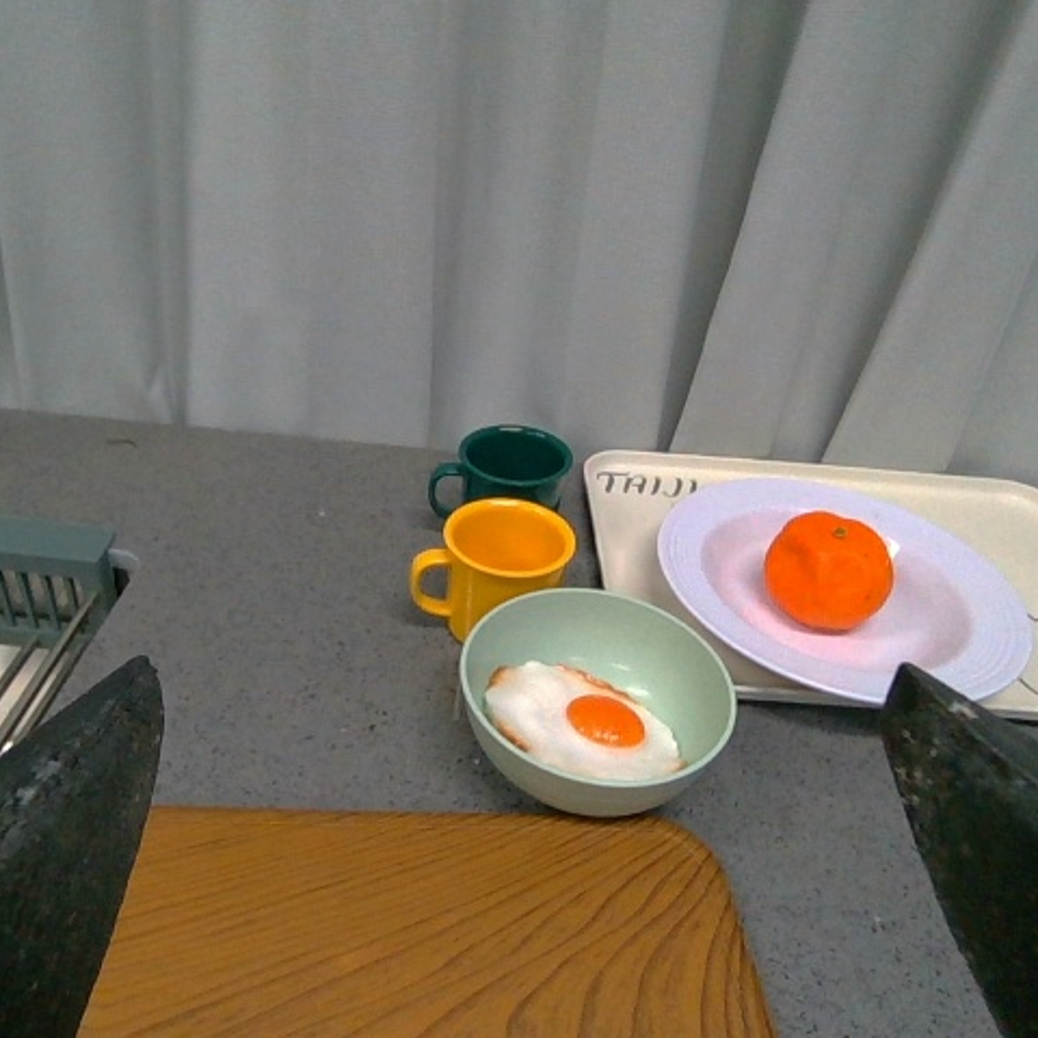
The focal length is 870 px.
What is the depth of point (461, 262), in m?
0.647
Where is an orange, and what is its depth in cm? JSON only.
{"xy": [829, 567], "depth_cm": 51.4}
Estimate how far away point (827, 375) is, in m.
0.671
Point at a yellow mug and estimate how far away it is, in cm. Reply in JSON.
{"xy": [511, 550], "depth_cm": 53.3}
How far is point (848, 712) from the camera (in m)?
0.498
